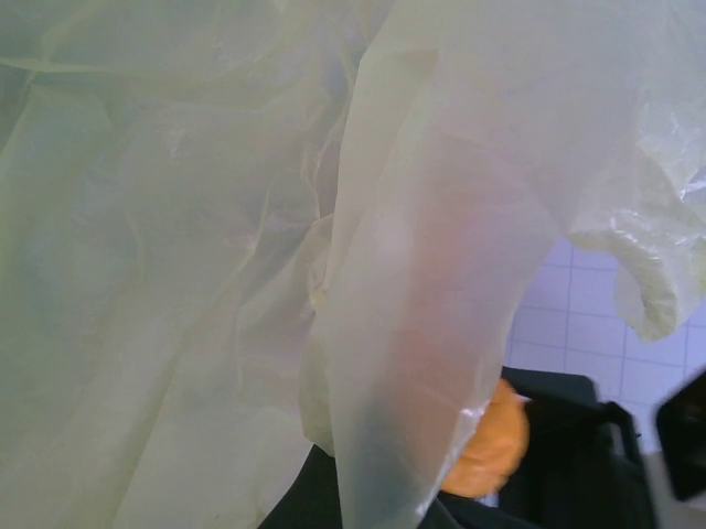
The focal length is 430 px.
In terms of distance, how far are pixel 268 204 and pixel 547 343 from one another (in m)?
0.648

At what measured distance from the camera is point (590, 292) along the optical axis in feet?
2.346

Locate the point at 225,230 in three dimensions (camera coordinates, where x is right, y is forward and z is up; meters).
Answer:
(-0.068, 0.234, 0.019)

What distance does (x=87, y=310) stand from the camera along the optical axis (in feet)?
0.572

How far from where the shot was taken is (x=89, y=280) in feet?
0.570

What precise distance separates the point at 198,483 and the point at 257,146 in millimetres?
185

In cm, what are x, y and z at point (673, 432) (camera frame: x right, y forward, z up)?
(13.0, 17.2, -6.7)

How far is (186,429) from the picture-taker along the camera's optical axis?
220mm

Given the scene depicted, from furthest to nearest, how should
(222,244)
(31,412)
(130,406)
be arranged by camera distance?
(222,244) > (130,406) > (31,412)

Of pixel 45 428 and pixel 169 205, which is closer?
pixel 45 428

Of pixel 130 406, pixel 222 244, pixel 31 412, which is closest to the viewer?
pixel 31 412

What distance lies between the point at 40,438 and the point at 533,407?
0.214 meters

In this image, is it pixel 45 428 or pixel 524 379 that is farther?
pixel 524 379

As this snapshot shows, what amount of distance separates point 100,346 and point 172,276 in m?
0.044

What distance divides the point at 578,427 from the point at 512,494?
0.157 feet

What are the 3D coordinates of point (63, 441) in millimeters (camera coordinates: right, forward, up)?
(-114, 169, -69)

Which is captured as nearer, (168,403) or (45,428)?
(45,428)

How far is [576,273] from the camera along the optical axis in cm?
72.7

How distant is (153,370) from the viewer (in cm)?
20.0

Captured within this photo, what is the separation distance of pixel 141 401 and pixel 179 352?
27mm

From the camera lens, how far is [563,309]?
0.735m

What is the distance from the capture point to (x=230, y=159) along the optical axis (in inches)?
9.20

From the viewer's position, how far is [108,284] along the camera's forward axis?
17.9 cm
